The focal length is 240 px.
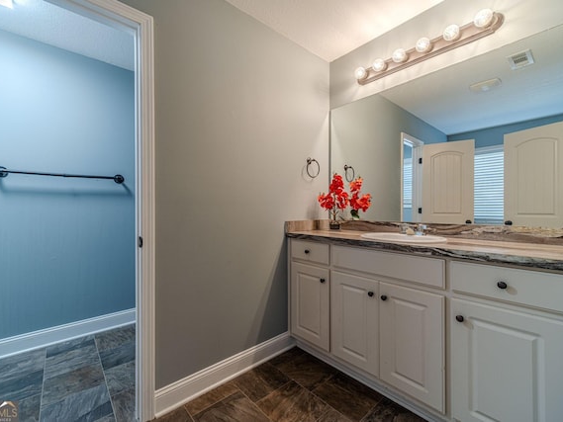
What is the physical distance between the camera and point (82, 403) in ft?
4.16

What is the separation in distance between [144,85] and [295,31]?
1.20m

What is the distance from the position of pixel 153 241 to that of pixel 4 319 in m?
1.53

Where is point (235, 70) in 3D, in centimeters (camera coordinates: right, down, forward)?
(-29, -90, 154)

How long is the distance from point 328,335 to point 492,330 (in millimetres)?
847

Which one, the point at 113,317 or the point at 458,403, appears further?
the point at 113,317

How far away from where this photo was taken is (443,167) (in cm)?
161

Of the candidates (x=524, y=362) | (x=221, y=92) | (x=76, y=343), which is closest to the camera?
(x=524, y=362)

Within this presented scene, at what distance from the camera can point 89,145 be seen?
202 cm

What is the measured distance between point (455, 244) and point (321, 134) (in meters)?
1.31

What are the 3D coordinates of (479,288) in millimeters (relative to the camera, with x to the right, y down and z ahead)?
(801, 314, 1020)

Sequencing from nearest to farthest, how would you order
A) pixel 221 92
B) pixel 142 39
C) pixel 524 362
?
1. pixel 524 362
2. pixel 142 39
3. pixel 221 92

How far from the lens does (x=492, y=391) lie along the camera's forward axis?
3.25 feet

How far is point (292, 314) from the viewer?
1.81 meters

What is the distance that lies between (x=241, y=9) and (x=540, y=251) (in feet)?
6.77

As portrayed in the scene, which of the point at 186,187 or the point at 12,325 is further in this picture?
the point at 12,325

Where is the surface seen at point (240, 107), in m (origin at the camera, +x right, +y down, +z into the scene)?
(-0.27, -0.67, 1.56)

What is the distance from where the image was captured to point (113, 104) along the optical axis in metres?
2.14

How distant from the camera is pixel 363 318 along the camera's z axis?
1394mm

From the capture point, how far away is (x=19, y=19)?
157 centimetres

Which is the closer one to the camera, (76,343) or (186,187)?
(186,187)

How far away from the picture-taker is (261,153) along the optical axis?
5.50 feet

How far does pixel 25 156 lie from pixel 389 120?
2752 millimetres
